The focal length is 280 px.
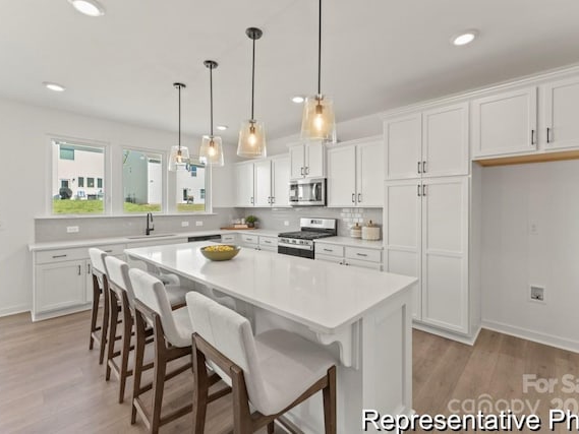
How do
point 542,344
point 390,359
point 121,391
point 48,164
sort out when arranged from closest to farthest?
point 390,359 → point 121,391 → point 542,344 → point 48,164

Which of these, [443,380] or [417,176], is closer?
[443,380]

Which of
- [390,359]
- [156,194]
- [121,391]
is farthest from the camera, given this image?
[156,194]

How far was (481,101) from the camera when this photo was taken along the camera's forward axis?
8.25 feet

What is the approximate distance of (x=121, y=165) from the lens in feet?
14.7

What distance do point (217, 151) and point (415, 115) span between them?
2.06 meters

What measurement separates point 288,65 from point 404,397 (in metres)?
2.74

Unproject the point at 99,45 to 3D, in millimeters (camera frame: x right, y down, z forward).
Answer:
(-1513, -1372, 2338)

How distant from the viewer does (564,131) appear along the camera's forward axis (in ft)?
7.05

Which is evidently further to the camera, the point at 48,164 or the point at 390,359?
the point at 48,164

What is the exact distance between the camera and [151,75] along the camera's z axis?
2.84 metres

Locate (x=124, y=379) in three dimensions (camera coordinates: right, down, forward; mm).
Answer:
(-1128, 1121, 2005)

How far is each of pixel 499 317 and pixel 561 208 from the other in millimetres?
1260

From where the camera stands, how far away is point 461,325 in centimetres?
267

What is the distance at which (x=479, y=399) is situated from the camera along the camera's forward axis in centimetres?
191

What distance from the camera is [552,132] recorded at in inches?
86.4

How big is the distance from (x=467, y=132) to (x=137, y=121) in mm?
4344

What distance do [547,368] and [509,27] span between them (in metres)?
2.68

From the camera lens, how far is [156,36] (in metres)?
2.20

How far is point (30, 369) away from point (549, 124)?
4.73 m

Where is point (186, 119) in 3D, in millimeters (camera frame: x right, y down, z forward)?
(-1487, -1423, 4208)

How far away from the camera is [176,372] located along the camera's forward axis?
6.09ft
